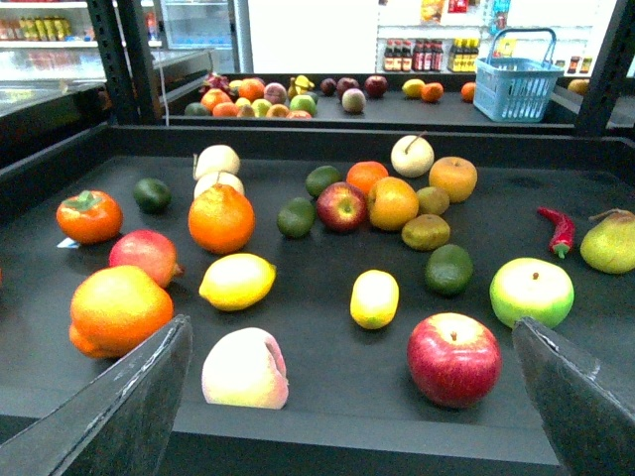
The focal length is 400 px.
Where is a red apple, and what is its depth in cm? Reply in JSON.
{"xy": [453, 358], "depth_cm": 33.8}
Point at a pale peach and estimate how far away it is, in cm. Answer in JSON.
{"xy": [245, 370], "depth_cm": 33.5}
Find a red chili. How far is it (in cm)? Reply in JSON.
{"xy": [561, 228], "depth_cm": 63.3}
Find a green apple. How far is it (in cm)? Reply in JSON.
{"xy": [531, 292], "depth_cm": 43.0}
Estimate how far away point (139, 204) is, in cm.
71.8
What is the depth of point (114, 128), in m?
0.945
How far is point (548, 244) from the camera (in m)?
0.626
